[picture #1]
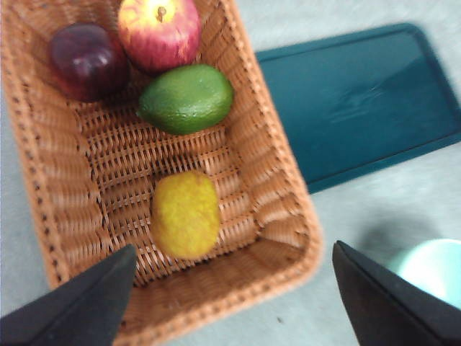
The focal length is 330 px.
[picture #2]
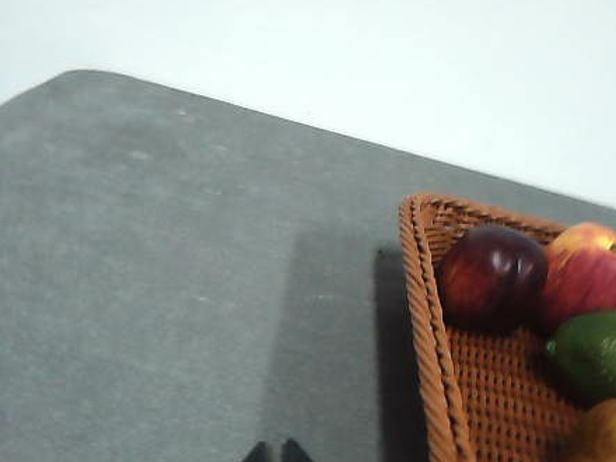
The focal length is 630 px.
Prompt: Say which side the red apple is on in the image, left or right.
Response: Right

